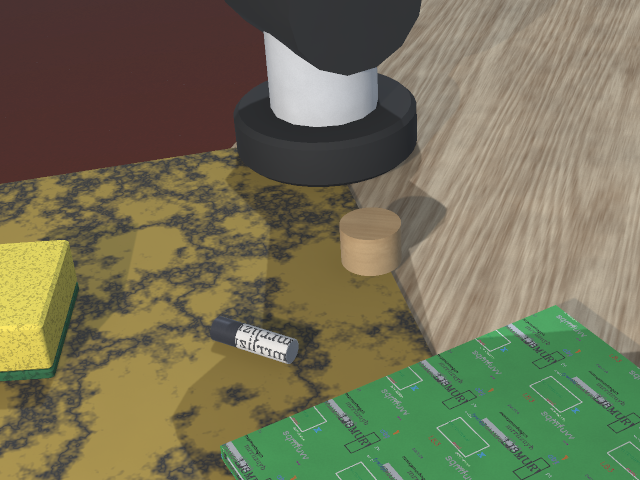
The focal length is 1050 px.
[INFO] width (the cylinder): 3.7 centimetres.
[INFO] width (the battery): 1.3 centimetres.
[INFO] the battery maximum length: 5.2 centimetres.
[INFO] depth reading for the battery: 57.7 centimetres.
